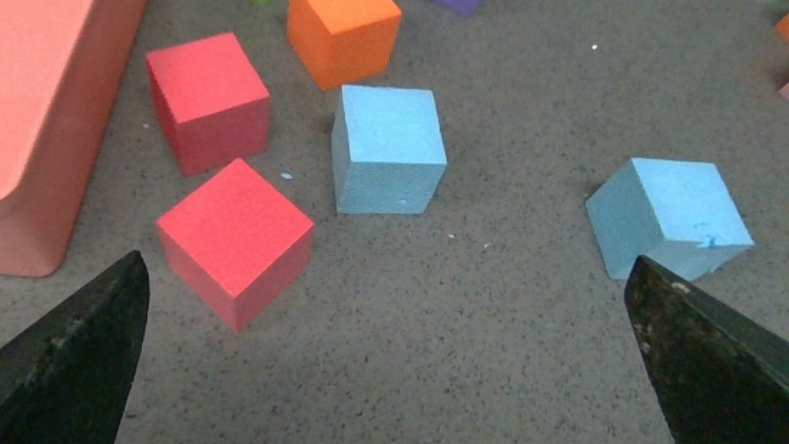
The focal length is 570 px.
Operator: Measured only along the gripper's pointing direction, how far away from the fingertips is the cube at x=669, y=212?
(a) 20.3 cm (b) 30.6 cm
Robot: a
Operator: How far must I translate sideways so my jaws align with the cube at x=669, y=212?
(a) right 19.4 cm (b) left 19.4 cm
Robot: a
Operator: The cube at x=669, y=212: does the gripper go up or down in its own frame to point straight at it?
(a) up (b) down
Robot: b
